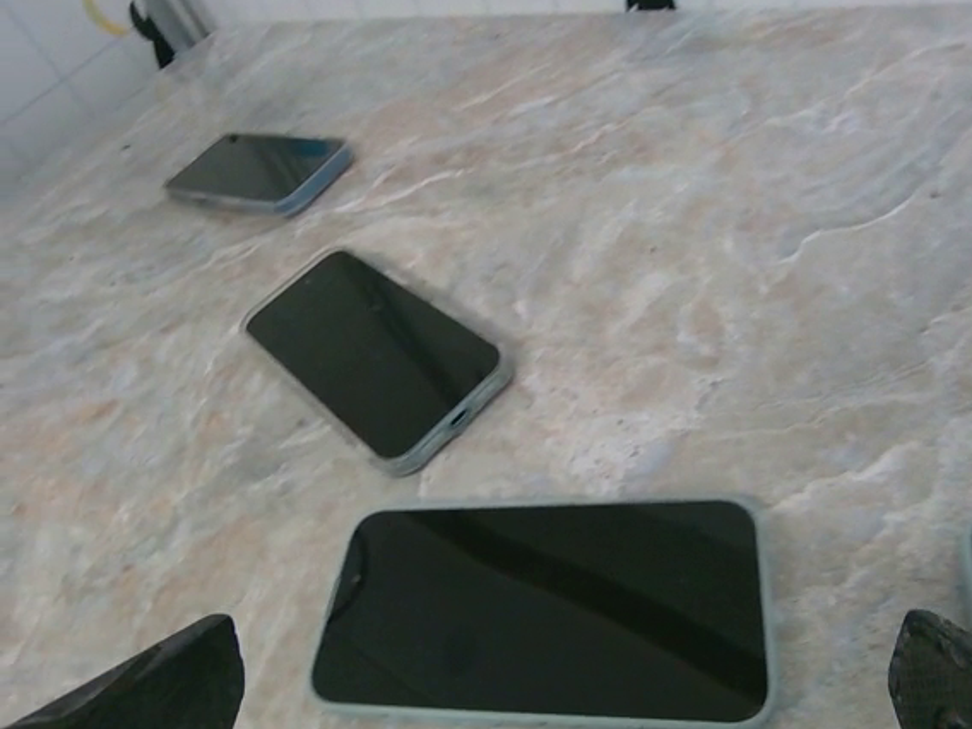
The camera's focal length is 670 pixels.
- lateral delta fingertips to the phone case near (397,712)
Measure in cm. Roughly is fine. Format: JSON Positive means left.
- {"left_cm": 5}
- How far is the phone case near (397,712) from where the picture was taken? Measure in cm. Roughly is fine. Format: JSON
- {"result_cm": 20}
